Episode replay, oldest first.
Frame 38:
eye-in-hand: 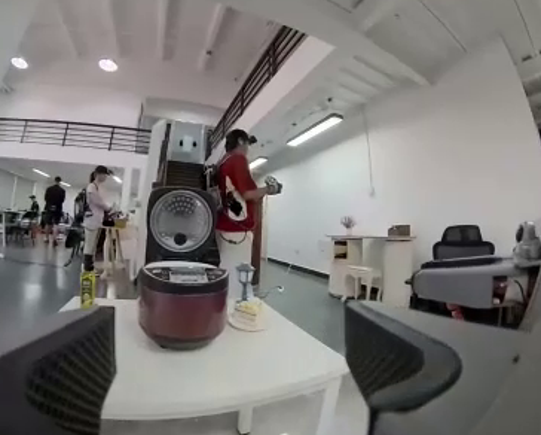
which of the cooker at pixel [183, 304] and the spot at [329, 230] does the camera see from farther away That's the spot at [329, 230].
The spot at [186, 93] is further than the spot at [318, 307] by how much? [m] By about 3.77 metres.
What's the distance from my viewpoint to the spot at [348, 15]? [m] Depth: 1.42 metres.
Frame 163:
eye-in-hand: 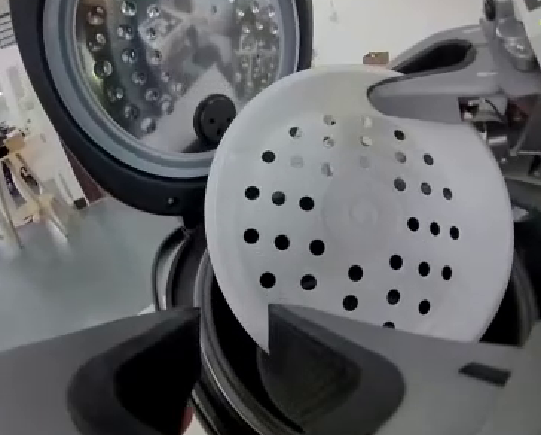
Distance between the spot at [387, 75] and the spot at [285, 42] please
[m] My estimate is 0.12 metres.
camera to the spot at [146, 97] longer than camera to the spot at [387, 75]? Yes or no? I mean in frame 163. No.
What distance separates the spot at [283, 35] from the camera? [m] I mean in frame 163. I'd say 0.19 metres.
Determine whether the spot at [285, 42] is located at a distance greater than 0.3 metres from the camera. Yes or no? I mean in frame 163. No.
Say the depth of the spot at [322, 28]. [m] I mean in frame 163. It's 2.03 metres away.
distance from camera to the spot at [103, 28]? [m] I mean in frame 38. Roughly 3.57 metres.
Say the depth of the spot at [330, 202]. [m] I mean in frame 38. Approximately 3.69 metres.
